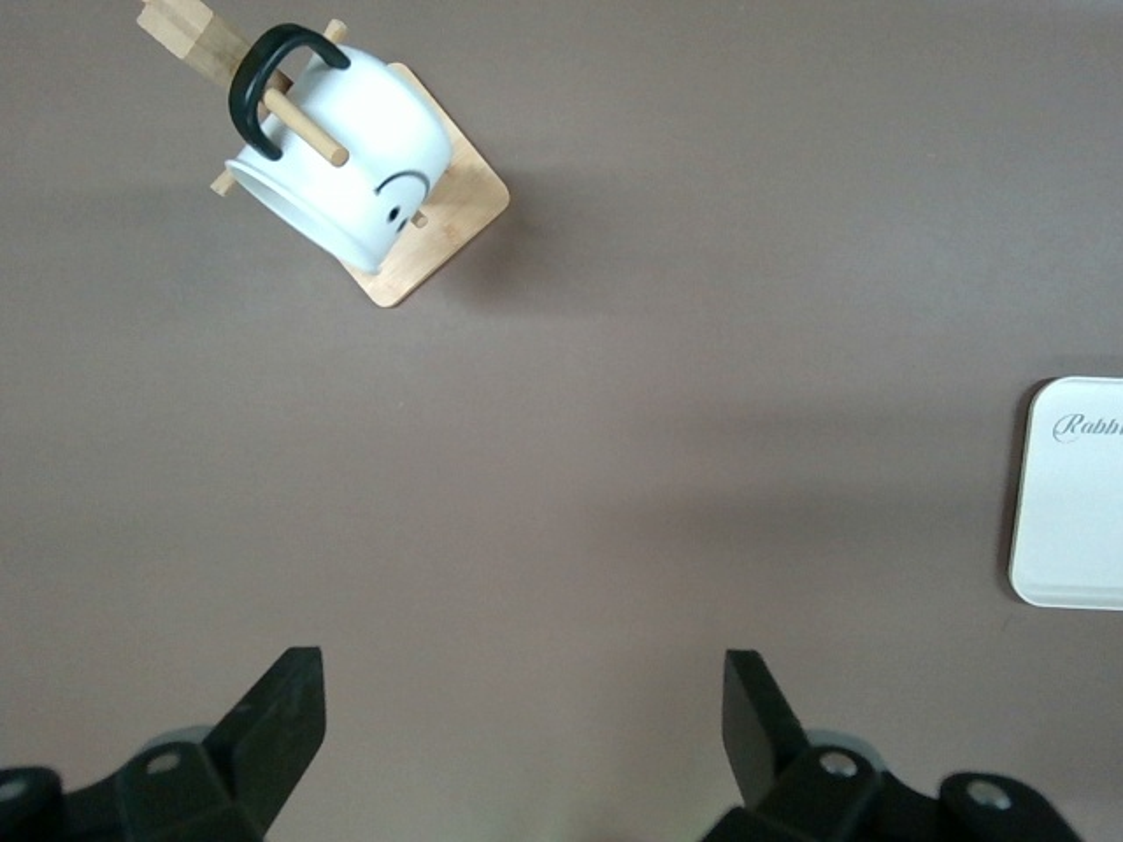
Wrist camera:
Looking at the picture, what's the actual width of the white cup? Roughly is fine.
Probably around 107 millimeters.
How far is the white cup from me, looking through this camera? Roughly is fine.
345 millimeters from the camera.
